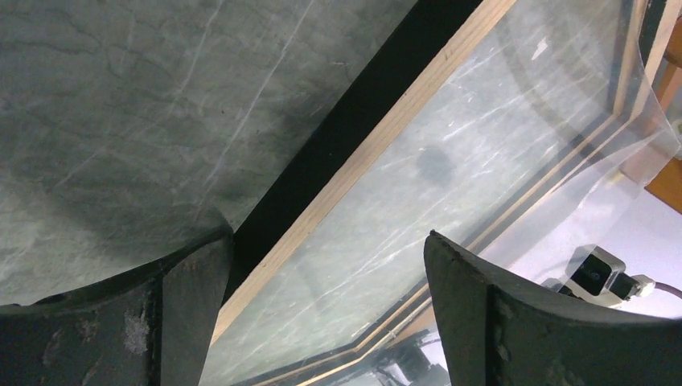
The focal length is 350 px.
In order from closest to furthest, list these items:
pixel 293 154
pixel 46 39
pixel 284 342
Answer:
1. pixel 46 39
2. pixel 293 154
3. pixel 284 342

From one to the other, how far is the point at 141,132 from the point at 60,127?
0.70 inches

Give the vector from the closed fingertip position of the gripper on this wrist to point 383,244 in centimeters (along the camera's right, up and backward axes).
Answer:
(3.9, -1.9, -11.4)

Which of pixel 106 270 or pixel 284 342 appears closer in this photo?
pixel 106 270

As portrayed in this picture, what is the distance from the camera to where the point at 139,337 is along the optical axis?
8.0 cm

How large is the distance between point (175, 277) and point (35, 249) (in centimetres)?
4.7

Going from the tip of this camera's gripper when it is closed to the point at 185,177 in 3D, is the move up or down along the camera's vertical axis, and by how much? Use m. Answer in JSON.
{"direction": "up", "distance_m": 0.024}

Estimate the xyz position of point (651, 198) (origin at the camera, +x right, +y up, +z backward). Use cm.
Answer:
(70.3, -0.6, -77.5)

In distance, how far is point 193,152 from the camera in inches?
4.37

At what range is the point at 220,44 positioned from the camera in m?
0.092

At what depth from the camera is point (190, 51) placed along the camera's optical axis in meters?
0.088

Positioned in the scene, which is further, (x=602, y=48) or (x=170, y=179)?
(x=602, y=48)

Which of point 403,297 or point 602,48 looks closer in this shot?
point 602,48

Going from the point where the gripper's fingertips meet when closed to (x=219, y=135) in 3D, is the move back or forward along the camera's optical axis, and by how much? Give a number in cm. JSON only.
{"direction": "back", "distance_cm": 3.7}

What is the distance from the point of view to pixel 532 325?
65 millimetres

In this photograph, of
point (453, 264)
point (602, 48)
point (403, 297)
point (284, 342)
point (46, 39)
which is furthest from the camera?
point (403, 297)

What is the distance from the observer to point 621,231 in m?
0.798

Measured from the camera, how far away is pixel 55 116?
0.082m

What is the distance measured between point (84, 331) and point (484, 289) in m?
0.086

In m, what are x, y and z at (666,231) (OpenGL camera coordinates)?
(0.715, -0.079, -0.753)

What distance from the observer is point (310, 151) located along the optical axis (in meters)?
0.138

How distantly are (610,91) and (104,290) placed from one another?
15.43 inches

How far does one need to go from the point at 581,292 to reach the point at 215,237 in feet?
1.335

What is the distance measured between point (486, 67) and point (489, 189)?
0.558ft

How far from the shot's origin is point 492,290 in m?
0.083

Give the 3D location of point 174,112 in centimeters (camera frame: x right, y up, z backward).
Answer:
(-4.7, 2.4, -9.8)

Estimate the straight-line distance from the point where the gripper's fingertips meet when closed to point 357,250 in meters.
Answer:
0.100
